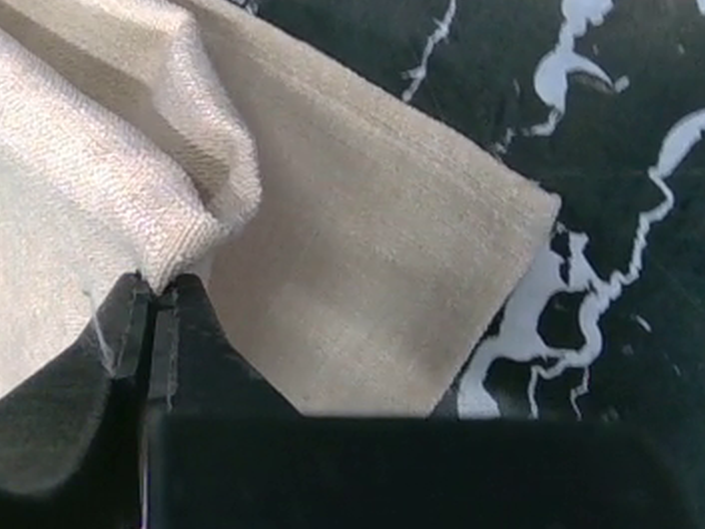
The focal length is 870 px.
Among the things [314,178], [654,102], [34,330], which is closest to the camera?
[654,102]

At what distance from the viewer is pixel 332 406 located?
0.204m

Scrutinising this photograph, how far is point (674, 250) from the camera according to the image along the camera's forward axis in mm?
174

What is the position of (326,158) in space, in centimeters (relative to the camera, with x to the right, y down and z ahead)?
(-0.6, -2.3, 19.2)

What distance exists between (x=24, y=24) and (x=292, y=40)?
2.65 inches

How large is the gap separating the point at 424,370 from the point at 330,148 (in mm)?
52

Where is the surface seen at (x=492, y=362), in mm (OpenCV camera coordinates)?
(28, 20, 191)

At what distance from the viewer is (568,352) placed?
0.185 metres

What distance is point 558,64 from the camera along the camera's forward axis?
0.173 metres

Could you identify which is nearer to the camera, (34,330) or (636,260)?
(636,260)

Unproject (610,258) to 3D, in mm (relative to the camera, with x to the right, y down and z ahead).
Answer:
(49, -2, 178)

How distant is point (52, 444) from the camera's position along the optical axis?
0.073 m

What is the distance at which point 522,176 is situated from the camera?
180mm

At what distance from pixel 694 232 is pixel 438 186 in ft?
0.156

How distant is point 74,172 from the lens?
163 mm

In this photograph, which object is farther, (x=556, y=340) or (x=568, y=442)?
(x=556, y=340)

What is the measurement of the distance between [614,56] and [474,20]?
0.089 ft

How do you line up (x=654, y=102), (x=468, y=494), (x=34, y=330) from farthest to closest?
1. (x=34, y=330)
2. (x=654, y=102)
3. (x=468, y=494)

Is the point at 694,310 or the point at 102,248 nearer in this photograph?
the point at 694,310

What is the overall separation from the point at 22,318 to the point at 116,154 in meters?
0.091

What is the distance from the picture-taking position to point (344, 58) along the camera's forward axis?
188 millimetres

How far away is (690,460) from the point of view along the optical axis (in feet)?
0.595

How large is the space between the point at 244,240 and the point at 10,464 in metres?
0.161
